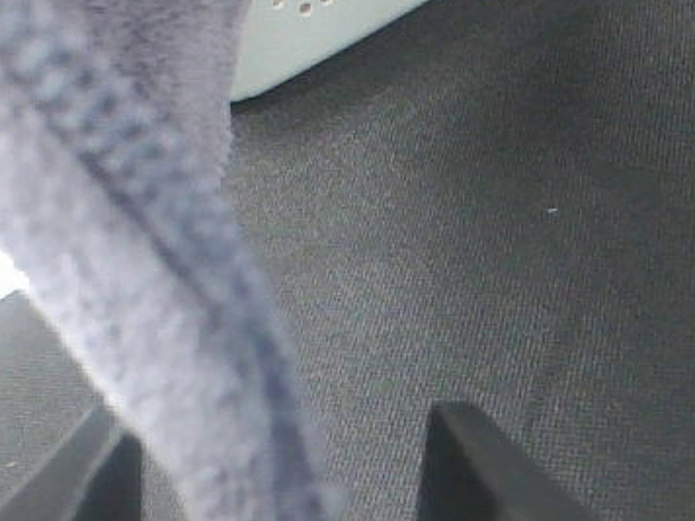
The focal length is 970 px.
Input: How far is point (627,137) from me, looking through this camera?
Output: About 366 mm.
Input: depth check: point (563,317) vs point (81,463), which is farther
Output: Probably point (563,317).
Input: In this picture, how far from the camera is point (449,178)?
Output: Roughly 378 mm.
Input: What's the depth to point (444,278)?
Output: 353 mm or so.
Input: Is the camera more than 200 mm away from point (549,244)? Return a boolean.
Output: true
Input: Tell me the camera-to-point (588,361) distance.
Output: Its depth is about 319 mm.
